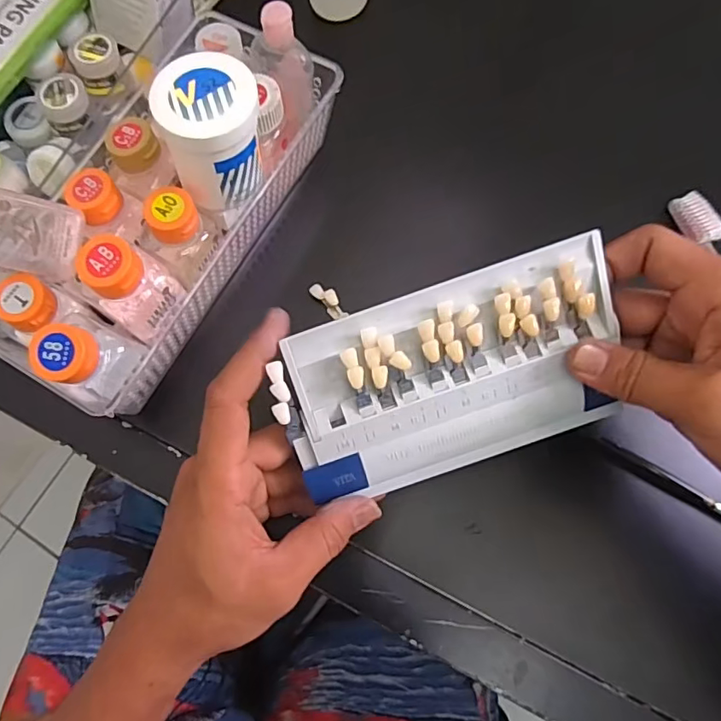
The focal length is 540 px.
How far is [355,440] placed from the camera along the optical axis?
278 millimetres

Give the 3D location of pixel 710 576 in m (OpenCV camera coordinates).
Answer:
(0.318, 0.202, 0.534)

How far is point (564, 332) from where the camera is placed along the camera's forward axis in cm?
29.2

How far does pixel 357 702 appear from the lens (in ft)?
1.34

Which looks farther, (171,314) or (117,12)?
(117,12)

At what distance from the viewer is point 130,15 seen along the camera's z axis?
357mm

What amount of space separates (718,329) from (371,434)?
0.530ft

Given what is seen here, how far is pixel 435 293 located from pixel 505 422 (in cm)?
8.1

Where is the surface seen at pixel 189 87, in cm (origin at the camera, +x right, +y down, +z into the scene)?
(-9.0, -14.1, 27.4)

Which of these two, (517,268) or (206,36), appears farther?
(206,36)

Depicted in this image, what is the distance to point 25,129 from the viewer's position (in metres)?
0.36

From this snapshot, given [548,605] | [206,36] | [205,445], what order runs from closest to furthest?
[205,445], [206,36], [548,605]

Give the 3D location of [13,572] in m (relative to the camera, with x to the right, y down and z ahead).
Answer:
(-0.643, 0.394, 0.896)

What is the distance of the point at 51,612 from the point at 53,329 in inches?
11.48

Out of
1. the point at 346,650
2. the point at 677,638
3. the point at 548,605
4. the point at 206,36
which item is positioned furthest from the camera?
the point at 548,605

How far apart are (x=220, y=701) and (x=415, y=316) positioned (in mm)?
367

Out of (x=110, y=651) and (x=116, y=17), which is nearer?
(x=110, y=651)

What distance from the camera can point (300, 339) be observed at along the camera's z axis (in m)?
0.26

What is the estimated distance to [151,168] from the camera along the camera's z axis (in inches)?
12.95

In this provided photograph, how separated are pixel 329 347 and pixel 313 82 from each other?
8.09 inches

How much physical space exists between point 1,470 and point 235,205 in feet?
2.71

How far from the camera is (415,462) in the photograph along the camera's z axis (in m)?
0.29

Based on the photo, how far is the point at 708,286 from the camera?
264 mm
